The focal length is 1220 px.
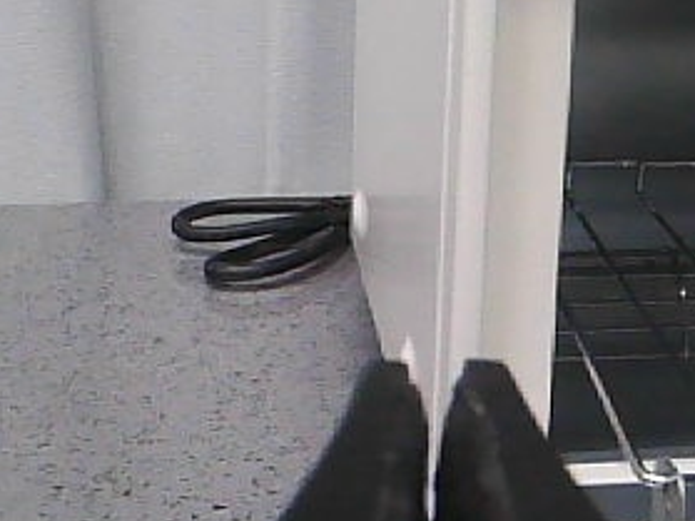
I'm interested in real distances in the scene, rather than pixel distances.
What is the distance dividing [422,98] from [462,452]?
0.692ft

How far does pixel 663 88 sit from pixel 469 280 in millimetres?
267

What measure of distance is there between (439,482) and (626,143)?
431 mm

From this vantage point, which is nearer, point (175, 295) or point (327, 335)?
point (327, 335)

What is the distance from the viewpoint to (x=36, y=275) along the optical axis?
534mm

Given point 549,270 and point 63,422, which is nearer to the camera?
point 549,270

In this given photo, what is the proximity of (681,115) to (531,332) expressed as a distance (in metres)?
0.263

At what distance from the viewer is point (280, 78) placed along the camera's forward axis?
0.610 meters

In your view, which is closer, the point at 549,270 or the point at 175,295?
the point at 549,270

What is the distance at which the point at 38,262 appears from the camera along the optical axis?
548 mm

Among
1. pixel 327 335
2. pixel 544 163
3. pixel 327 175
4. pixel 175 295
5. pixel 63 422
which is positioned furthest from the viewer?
pixel 327 175

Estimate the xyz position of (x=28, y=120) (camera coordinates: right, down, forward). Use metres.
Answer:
(-0.154, -0.068, 0.605)

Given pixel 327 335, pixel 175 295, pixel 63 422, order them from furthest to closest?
pixel 175 295 > pixel 327 335 > pixel 63 422

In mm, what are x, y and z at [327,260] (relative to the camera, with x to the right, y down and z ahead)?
(-9, 0, 545)

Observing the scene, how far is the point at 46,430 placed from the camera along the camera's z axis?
0.417 metres

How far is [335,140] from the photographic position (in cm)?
62.2

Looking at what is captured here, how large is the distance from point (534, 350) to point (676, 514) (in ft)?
0.152

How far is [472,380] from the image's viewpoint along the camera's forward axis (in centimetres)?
10.8

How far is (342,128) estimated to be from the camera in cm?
61.9

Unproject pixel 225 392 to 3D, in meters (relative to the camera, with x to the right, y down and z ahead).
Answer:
(-0.042, 0.045, 0.438)

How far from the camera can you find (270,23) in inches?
23.62

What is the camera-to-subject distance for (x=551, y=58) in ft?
0.844

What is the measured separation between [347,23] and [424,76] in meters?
0.310
